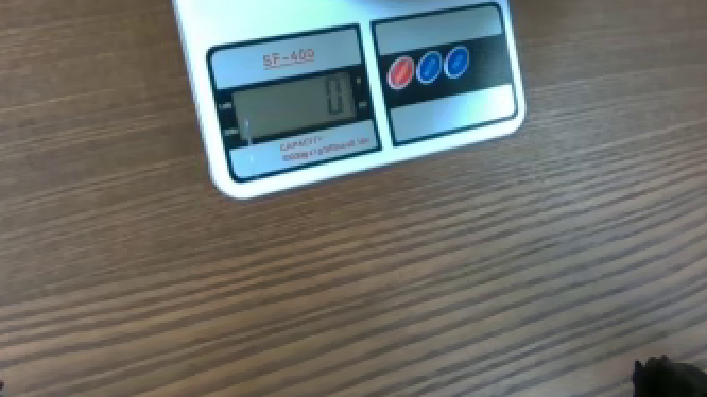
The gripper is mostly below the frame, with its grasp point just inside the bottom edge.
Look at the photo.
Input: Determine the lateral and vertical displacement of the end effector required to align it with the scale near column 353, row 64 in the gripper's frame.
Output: right 0.9 centimeters; down 2.5 centimeters
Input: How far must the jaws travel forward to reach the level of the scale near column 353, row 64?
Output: 20.9 centimeters
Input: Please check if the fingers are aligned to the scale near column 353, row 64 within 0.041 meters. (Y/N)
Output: Y
